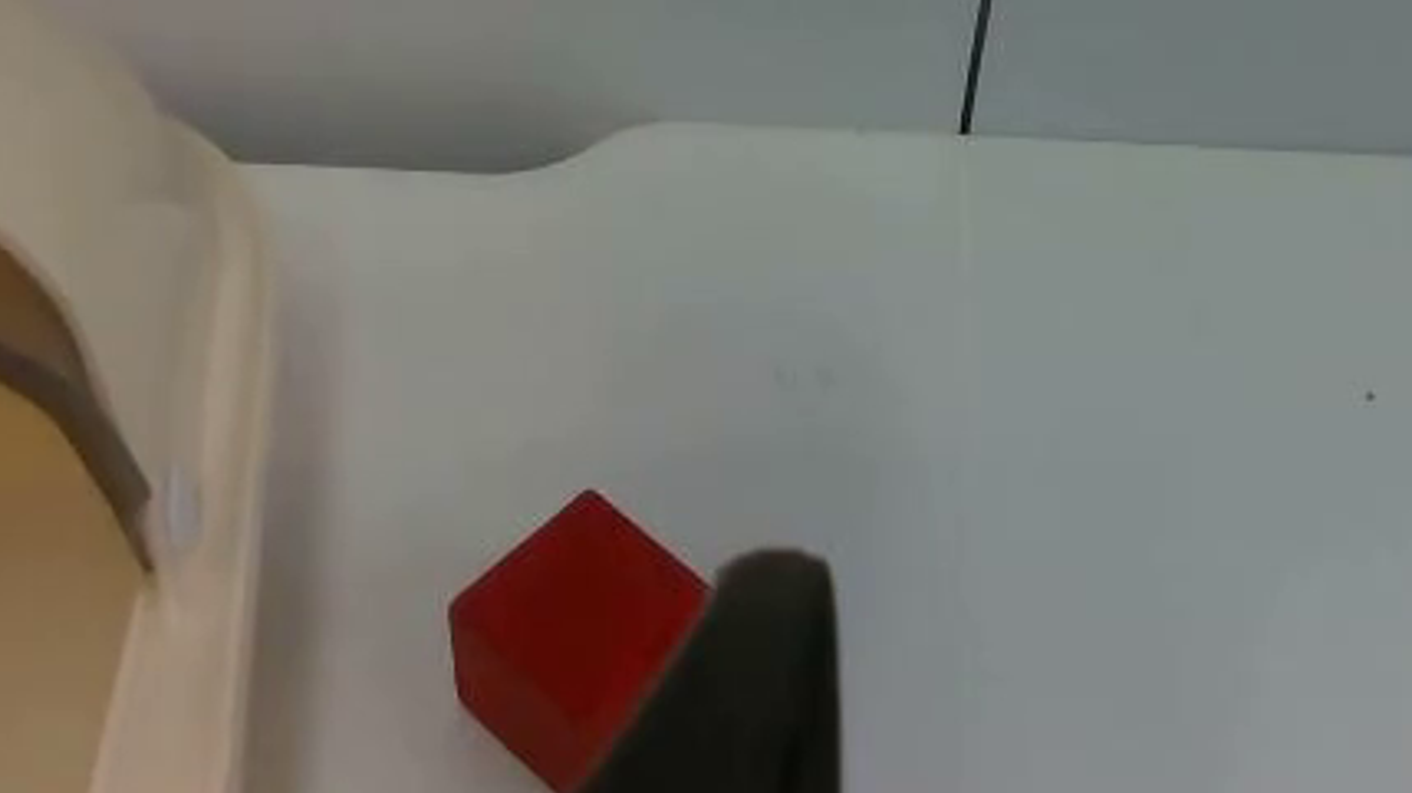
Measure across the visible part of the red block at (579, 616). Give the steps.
Actual span: about 6.3 cm
Edges: (489, 725), (647, 536)
Span in pixels = sqrt((647 - 489)^2 + (725 - 536)^2) = 246 px
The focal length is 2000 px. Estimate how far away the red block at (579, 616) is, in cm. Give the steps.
Distance from the camera = focal length * actual span / span in pixels = 2000 * 6.3 / 246 = 51.2 cm
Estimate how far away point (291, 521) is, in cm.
57.3
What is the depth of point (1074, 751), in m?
0.545
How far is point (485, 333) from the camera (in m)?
0.627
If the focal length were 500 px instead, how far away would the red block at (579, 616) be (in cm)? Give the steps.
Distance from the camera = focal length * actual span / span in pixels = 500 * 6.3 / 246 = 12.8 cm
